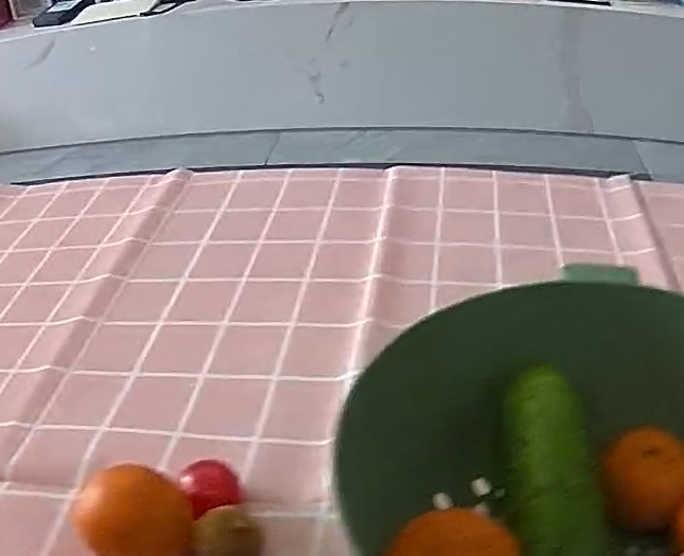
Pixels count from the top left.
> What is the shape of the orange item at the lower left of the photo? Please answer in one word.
Round
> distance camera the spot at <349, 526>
8.5 inches.
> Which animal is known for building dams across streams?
The beaver is known for building dams across streams.
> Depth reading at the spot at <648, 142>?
65.7 inches.
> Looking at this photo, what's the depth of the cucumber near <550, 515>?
9.7 inches.
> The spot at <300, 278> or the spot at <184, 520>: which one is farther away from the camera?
The spot at <300, 278>.
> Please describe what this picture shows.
The picture shows a table covered with a pink cloth with white grid lines, on which several round, fruit-like items lie beside a dark green pan-like container holding a long green item and orange fruit.
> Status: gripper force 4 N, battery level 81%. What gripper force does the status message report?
The reported gripper force is 4 N.
